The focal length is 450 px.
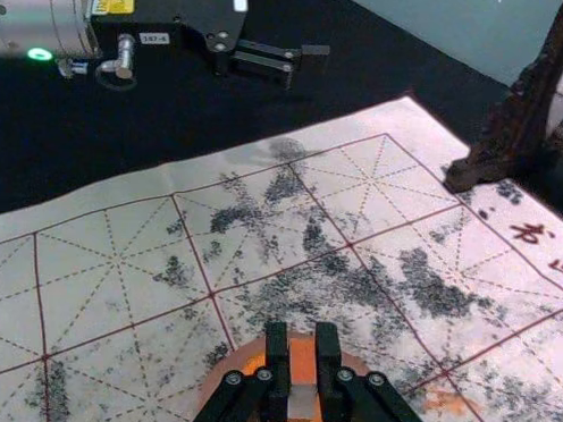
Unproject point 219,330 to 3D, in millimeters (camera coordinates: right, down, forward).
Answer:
(-36, 69, 261)

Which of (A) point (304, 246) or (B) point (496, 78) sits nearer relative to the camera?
(A) point (304, 246)

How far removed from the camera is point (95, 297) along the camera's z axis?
0.911 ft

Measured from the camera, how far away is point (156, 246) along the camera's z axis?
0.306 m

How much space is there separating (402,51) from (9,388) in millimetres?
484

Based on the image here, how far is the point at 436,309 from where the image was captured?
0.268m

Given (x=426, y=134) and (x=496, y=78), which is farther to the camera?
(x=496, y=78)

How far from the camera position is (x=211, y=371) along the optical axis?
9.15 inches

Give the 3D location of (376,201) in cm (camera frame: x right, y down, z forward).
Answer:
(7.1, -0.7, 33.5)

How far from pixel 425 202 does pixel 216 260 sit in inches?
6.25

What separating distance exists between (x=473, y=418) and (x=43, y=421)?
214mm

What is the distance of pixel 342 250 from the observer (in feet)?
0.991

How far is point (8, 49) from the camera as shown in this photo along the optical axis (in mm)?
266

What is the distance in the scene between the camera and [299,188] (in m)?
0.347

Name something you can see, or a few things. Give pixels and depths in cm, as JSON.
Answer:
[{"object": "block", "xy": [301, 361], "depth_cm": 15.7}]

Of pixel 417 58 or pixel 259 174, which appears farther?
pixel 417 58

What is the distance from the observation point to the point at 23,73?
48.1cm

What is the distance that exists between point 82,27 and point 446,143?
293 mm
